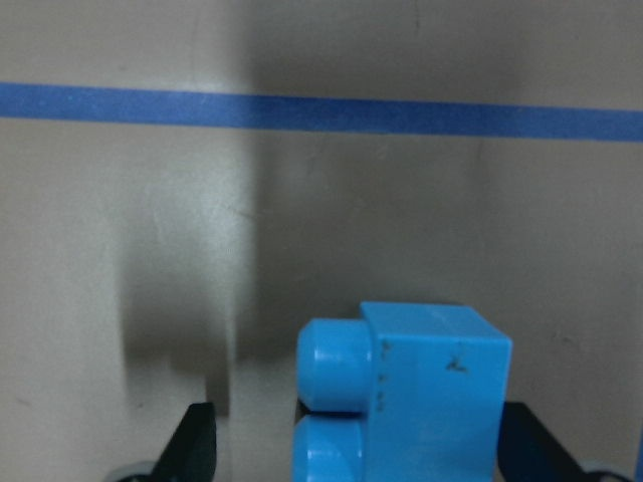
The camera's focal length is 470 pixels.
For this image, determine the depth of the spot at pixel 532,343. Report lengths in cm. About 16 cm from the camera.
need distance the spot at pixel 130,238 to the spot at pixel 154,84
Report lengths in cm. Approximately 5 cm.
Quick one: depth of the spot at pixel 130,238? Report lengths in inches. The camera is 6 in from the spot at pixel 130,238.
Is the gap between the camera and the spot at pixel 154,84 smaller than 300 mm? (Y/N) Y.
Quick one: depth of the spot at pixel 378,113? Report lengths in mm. It's about 143 mm away.
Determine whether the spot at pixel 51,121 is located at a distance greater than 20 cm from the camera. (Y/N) N.
